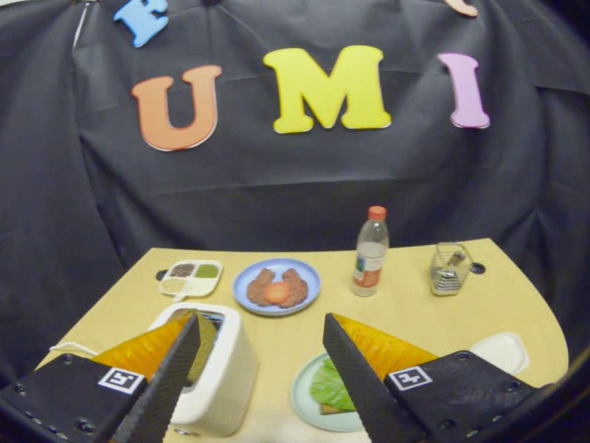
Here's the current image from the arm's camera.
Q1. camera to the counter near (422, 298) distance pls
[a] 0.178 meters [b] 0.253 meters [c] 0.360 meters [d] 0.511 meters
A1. [d] 0.511 meters

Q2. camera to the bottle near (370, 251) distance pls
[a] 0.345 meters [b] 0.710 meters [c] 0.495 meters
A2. [c] 0.495 meters

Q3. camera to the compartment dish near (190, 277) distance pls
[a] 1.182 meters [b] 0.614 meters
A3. [b] 0.614 meters

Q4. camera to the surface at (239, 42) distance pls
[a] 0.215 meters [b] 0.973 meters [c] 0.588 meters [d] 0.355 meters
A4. [c] 0.588 meters

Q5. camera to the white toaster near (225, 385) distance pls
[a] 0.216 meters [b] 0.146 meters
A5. [a] 0.216 meters

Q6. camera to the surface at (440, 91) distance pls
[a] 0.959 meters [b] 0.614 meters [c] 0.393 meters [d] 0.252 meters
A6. [b] 0.614 meters

